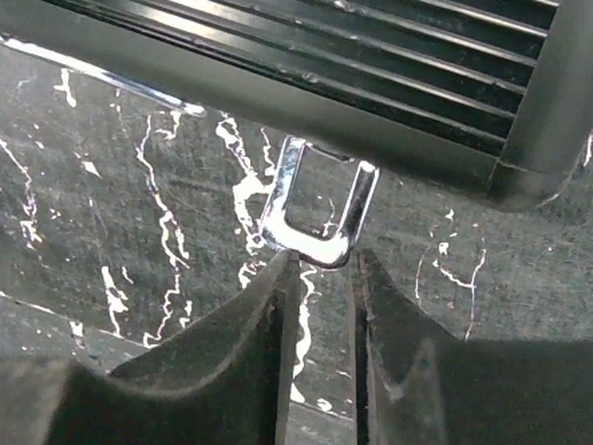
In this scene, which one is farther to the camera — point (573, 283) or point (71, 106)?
point (71, 106)

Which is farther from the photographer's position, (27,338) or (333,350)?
(27,338)

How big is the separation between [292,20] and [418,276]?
122 millimetres

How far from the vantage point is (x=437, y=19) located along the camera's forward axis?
9.3 centimetres

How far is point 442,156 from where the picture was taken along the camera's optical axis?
10.5 centimetres

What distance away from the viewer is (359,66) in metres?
0.104

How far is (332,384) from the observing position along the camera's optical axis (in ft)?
0.829

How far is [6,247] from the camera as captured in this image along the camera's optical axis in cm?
30.0

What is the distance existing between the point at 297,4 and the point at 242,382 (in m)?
0.065

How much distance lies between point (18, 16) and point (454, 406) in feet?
0.435

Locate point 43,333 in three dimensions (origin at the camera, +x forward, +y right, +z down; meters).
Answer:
(0.331, -0.136, 0.059)

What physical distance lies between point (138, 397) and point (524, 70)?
0.077m

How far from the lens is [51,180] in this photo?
25.9cm

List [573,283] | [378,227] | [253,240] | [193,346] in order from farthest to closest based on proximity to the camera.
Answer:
[253,240]
[378,227]
[573,283]
[193,346]

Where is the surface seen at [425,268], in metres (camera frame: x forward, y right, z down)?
(0.201, 0.045, 0.016)

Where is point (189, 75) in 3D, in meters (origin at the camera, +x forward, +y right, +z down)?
(0.120, -0.022, -0.030)

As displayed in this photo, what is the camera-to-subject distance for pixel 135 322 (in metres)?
0.288

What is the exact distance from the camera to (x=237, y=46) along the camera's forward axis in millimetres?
111

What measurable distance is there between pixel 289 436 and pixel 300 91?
8.70 inches

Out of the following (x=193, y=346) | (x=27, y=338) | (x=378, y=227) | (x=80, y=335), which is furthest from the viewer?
(x=27, y=338)

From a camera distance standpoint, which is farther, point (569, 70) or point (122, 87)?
point (122, 87)

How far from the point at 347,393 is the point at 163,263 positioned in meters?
0.096

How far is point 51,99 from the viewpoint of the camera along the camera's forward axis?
0.234 meters
